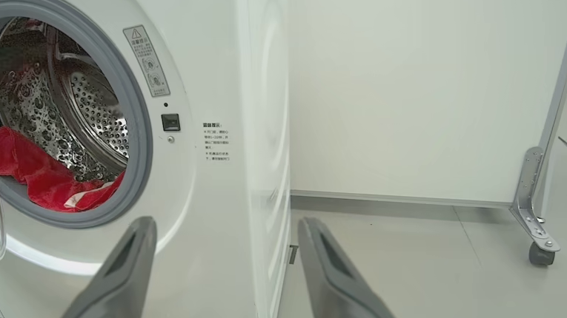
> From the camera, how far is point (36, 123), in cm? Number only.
70.9
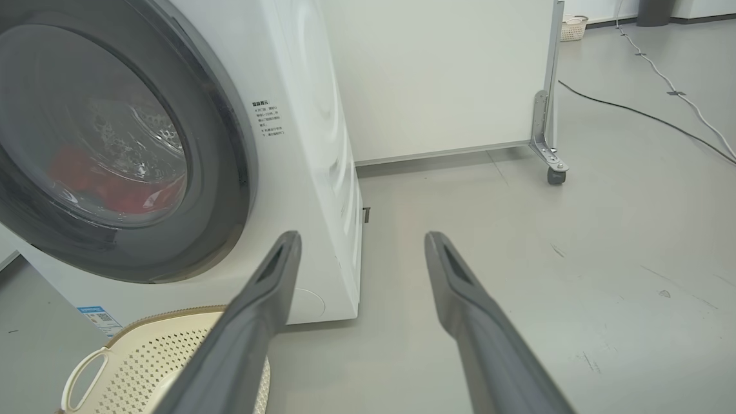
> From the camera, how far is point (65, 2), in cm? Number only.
31.3
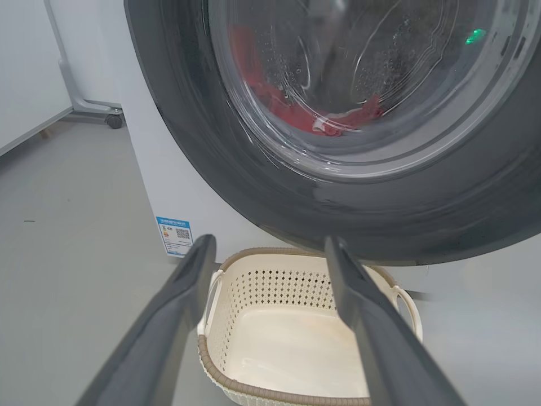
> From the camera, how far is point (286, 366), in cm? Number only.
41.0
